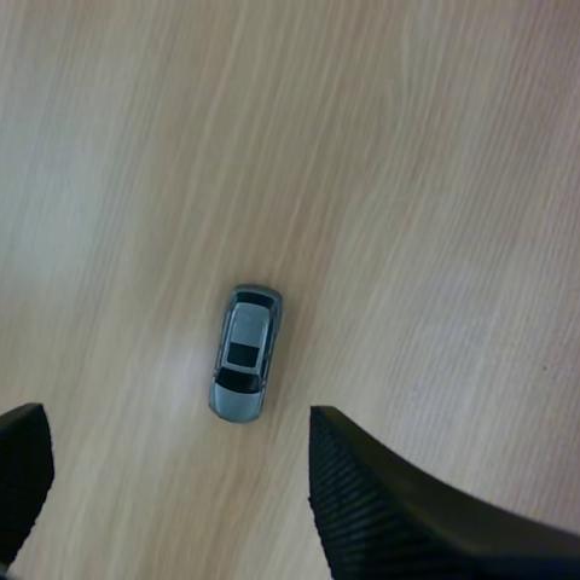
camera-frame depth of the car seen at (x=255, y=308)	0.222 meters
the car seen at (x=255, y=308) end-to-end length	0.068 meters
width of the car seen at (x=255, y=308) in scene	0.025 meters
